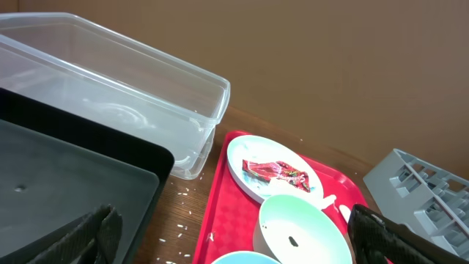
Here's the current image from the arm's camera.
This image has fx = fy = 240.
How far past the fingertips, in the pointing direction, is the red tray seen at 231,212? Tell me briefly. About 173 mm along the axis.
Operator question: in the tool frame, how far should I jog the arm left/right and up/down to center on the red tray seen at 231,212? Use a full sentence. Move the gripper 4 mm to the left and 168 mm down.
